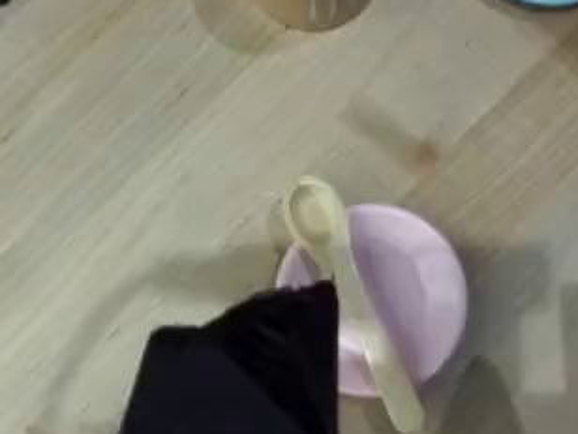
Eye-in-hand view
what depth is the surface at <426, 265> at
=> Around 0.28 m.
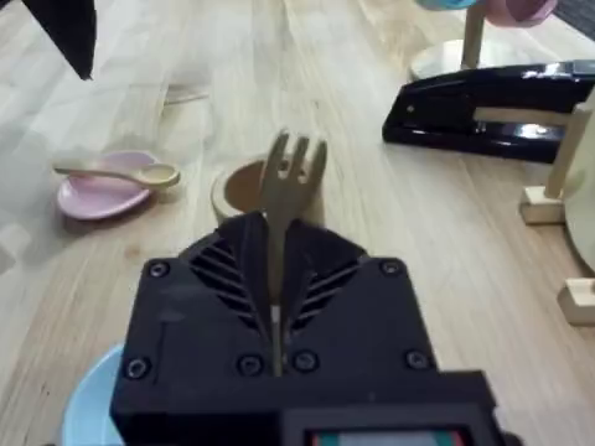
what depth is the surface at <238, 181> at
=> Around 0.25 m.
